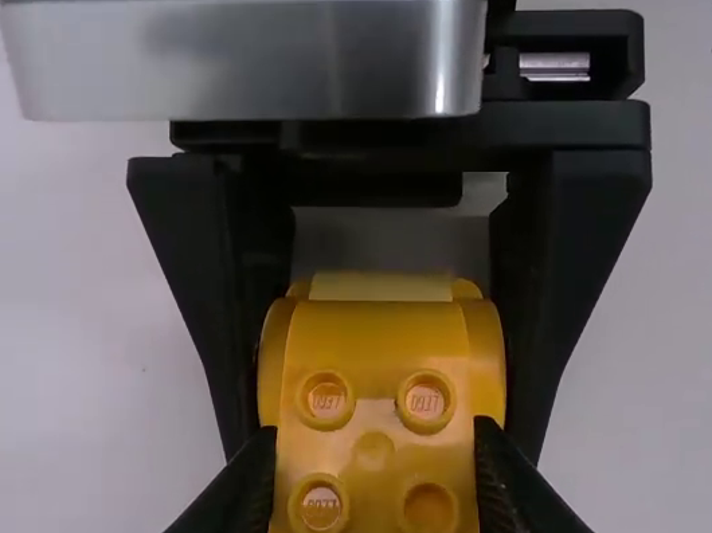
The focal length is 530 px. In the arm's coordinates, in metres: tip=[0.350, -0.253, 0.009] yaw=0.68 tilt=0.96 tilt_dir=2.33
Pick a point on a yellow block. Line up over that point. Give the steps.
Yellow block: pixel (376, 385)
Spot straight below the gripper: (374, 453)
Offset right in the picture ≈ 0.001 m
Offset up in the picture ≈ 0.009 m
Picture right, in the arm's axes = (cos(yaw), sin(yaw)) = (cos(0.68), sin(0.68)) = (0.778, 0.629)
Picture up, in the arm's axes = (-sin(yaw), cos(yaw)) = (-0.629, 0.778)
Move = offset right * picture right + offset up * picture up = 0.001 * (0.778, 0.629) + 0.009 * (-0.629, 0.778) = (-0.005, 0.008) m
New position = tip + move = (0.350, -0.253) + (-0.005, 0.008) = (0.345, -0.245) m
Distance to move = sqrt((-0.005)^2 + 0.008^2) = 0.009 m
Already lined up (within 0.02 m)? 0.009 < 0.02, so yes
